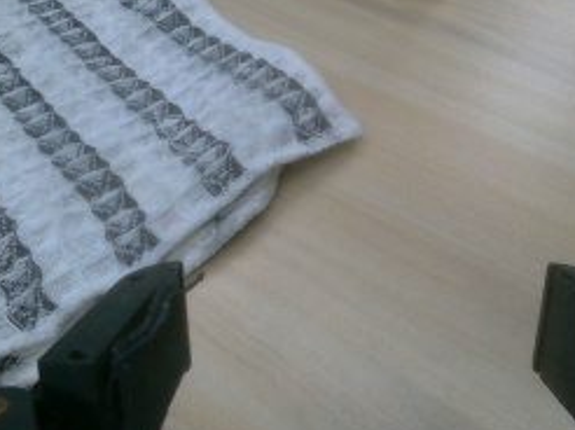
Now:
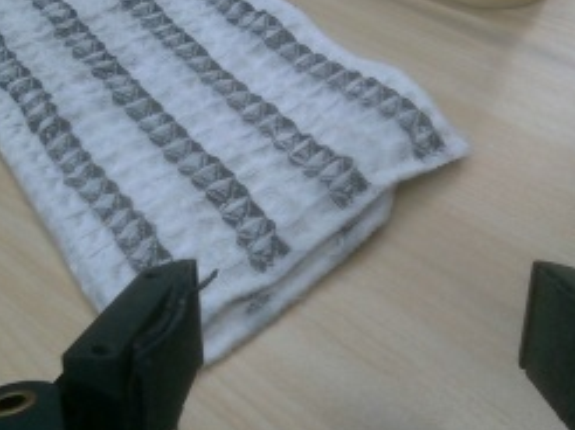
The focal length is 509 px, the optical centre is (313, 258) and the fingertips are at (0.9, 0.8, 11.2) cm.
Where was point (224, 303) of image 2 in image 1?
[85, 300]
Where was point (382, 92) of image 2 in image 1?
[270, 73]
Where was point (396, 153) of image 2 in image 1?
[276, 135]
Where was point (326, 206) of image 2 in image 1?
[198, 194]
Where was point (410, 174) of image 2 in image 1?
[290, 157]
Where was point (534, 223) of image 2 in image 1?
[424, 205]
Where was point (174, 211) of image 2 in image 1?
[40, 205]
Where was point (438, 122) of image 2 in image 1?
[326, 103]
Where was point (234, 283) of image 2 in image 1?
[98, 280]
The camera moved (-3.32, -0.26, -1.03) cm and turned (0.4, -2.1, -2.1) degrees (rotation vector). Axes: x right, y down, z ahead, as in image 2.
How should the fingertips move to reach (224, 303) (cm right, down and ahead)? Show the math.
In image 1: (85, 300)
Lens distortion: small
With the camera's turn undone = (85, 300) rotated by (-0.4, 2.1, 2.1) degrees = (106, 295)
Disparity in x = 106 - 224 = -118 px
Pixels from centre = 106 - 313 = -207 px
Depth = (focal length * move right - pixels from centre * move ahead) / disparity = (509 * (-3.32) - (-207) * (-1.03)) / (-118) = (-1689.88 - 213.21) / (-118) = -1903.09 / (-118) = 16.1 cm
Right of the camera = (x - centre x) * depth / focal length = (224 - 313) * 16.1 / 509 = -2.8 cm
Down from the camera = (y - centre y) * depth / focal length = (303 - 258) * 16.1 / 509 = 1.4 cm
Offset = (right, down, depth) - fingertips = (-2.8, 1.4, 16.1) - (0.9, 0.8, 11.2) = (-3.7, 0.6, 4.9) cm
Would closing now pinch that exact spot? no
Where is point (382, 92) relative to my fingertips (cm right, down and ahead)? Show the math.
In image 1: (270, 73)
Lens distortion: small
With the camera's turn undone = (270, 73) rotated by (-0.4, 2.1, 2.1) degrees = (296, 76)
Disparity in x = 296 - 382 = -86 px
Pixels from centre = 296 - 313 = -17 px
Depth = (focal length * move right - pixels from centre * move ahead) / disparity = (509 * (-3.32) - (-17) * (-1.03)) / (-86) = (-1689.88 - 17.51) / (-86) = -1707.39 / (-86) = 19.9 cm
Right of the camera = (x - centre x) * depth / focal length = (382 - 313) * 19.9 / 509 = 2.7 cm
Down from the camera = (y - centre y) * depth / focal length = (92 - 258) * 19.9 / 509 = -6.5 cm
Offset = (right, down, depth) - fingertips = (2.7, -6.5, 19.9) - (0.9, 0.8, 11.2) = (1.8, -7.3, 8.7) cm
Would closing now pinch that exact spot? no
